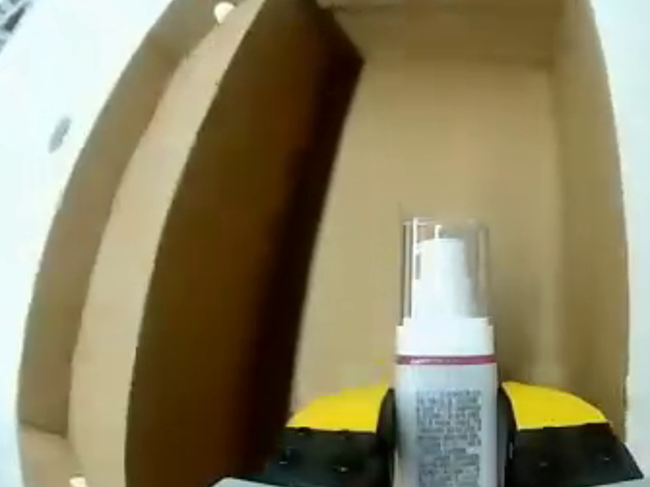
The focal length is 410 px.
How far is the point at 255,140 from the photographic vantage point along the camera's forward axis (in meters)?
0.190

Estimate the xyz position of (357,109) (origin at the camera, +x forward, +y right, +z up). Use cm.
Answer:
(24.4, 1.8, 8.2)

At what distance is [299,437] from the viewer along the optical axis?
0.280ft

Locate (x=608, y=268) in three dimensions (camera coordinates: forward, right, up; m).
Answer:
(0.108, 0.090, -0.010)

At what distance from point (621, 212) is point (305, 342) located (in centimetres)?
15.7

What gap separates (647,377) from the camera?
145 mm

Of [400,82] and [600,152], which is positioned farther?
[400,82]

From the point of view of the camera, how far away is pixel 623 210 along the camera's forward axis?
9.7 cm

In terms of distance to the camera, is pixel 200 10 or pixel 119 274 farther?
pixel 200 10

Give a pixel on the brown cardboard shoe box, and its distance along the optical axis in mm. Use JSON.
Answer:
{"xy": [455, 132], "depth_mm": 218}

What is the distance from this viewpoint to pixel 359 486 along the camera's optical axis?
0.067 m

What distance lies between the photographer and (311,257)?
0.722 ft

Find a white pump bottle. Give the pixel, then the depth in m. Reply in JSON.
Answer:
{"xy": [447, 414], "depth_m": 0.098}

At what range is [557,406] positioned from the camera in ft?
0.264

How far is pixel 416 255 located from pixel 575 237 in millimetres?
90

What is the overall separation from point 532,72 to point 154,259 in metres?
0.232

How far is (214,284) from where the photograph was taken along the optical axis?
0.172m

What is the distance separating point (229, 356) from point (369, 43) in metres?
0.197
